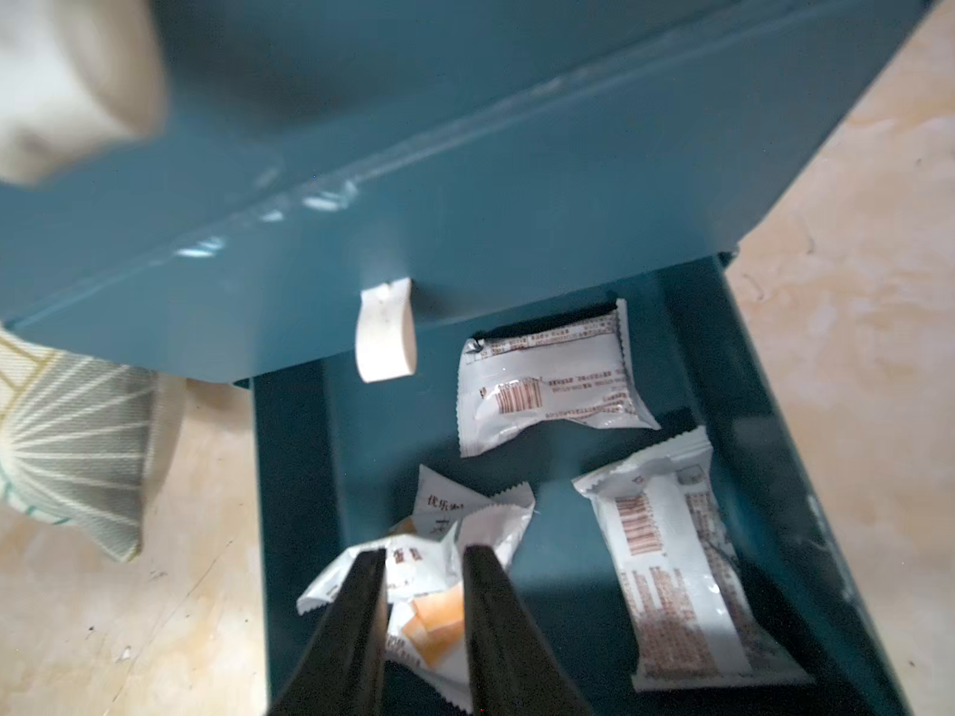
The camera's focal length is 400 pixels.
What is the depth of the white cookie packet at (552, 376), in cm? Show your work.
Physical span ≈ 7.8 cm
Endpoints: (458, 391), (631, 365)
Apparent span = √((631 − 458)² + (391 − 365)²) = 175 px
Distance from the camera = focal length × physical span ÷ apparent span = 400 × 7.8 ÷ 175 = 17.8 cm
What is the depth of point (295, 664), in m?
0.16
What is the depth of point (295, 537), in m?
0.18
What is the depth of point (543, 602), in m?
0.18
